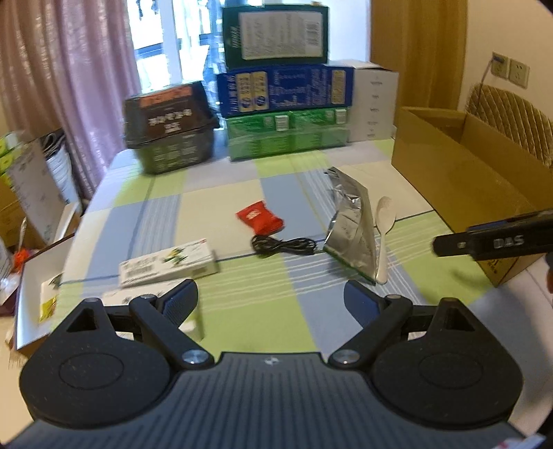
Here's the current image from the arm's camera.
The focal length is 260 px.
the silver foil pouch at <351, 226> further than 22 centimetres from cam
yep
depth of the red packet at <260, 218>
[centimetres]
Close to 36.1 centimetres.
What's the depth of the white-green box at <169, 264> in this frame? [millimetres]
That's 294 millimetres.
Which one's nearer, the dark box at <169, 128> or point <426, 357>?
That's point <426, 357>.
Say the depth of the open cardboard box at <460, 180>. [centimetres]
The depth is 30.3 centimetres.
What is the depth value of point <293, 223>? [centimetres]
Close to 37.8 centimetres.
